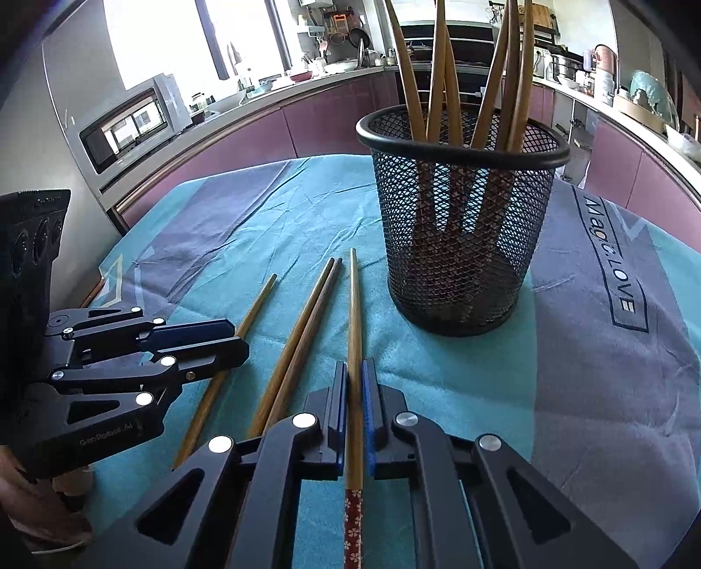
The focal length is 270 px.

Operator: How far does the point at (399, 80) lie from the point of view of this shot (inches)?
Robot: Looks like 60.8 inches.
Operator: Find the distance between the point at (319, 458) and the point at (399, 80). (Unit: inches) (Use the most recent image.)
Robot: Roughly 92.3 inches in a straight line.
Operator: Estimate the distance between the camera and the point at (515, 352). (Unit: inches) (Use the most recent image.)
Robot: Depth: 4.7 inches.
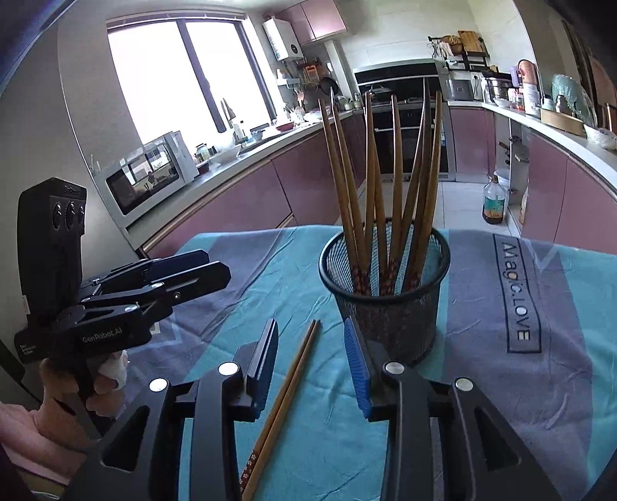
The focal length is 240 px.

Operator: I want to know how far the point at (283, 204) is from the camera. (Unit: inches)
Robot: Looks like 45.2 inches.
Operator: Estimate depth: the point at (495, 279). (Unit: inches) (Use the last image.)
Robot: Maybe 7.8 inches.
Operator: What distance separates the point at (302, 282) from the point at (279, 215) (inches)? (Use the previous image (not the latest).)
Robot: Looks like 3.9 inches.
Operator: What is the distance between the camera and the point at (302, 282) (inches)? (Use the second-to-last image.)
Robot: Depth: 7.0 inches.
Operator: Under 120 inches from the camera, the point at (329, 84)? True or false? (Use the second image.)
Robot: true
